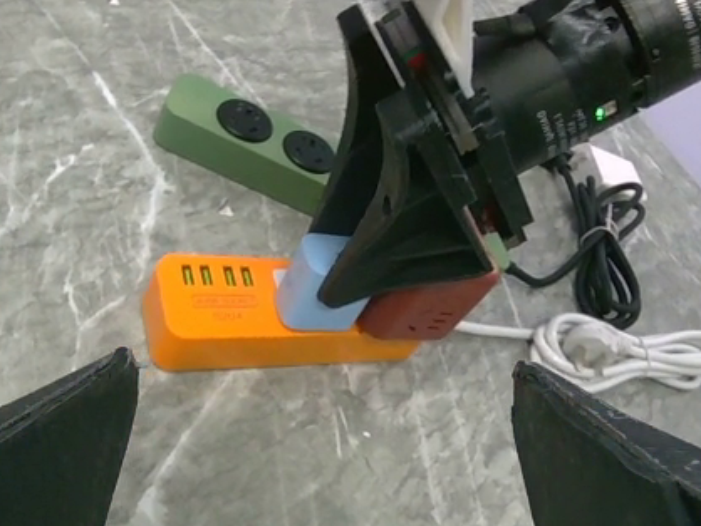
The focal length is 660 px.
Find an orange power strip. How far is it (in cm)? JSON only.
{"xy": [210, 317], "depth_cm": 31.4}
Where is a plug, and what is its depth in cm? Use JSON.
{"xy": [591, 161], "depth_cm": 60.4}
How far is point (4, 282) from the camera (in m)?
0.312
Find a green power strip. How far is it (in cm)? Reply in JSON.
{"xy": [213, 128], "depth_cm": 39.7}
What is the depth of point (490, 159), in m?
0.231
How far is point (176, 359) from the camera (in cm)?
31.5
